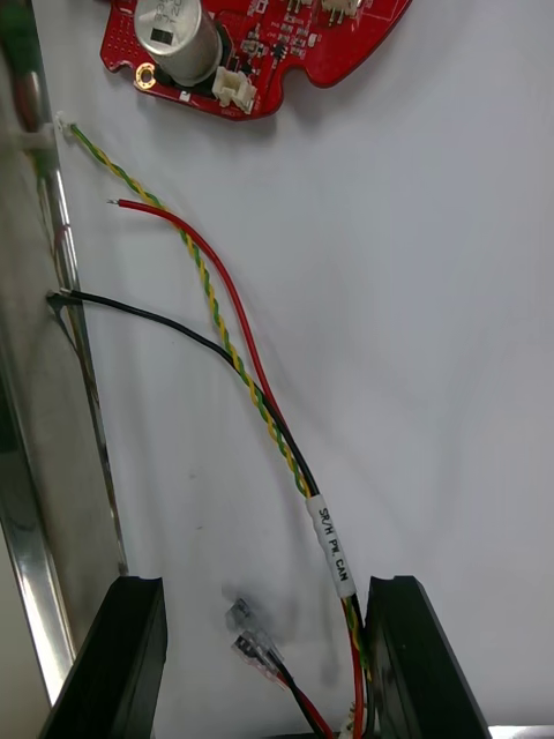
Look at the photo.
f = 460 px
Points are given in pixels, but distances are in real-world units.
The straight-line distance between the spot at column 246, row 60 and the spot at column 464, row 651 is 187 mm.
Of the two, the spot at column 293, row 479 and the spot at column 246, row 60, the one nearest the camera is the spot at column 246, row 60.
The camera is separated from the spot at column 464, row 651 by 149 mm.
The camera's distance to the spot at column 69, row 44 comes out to 122 mm.
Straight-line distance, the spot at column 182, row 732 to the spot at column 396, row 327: 156 mm.
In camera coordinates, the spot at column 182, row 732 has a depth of 157 mm.
